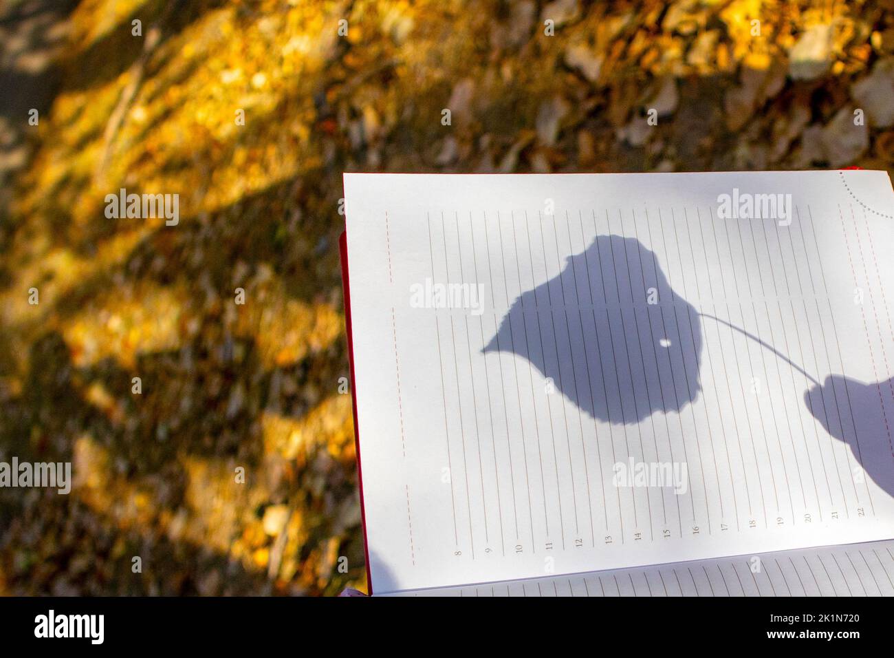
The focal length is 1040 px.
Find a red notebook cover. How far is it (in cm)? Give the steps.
Location: (354, 396)
Opposite edges: (343, 232), (370, 592)
Size in pixels = √((370 − 343)² + (592 − 232)²) = 361 px
Physical size ≈ 12.0 cm
Depth = focal length × physical size / size in pixels = 1040 × 12.0 / 361 = 34.6 cm
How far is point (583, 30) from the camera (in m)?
0.46
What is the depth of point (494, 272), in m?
0.34
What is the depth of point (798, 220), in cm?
35.3
